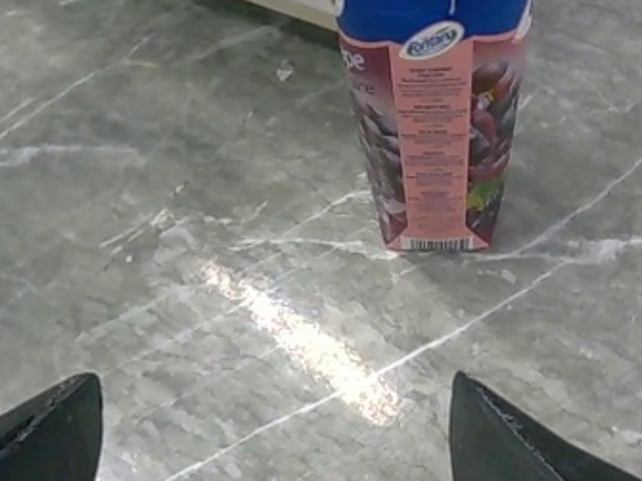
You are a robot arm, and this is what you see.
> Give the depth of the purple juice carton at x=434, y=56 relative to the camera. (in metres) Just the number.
0.283
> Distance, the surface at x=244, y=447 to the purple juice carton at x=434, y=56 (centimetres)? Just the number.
23.7
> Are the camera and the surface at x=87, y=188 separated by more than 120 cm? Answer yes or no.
No.
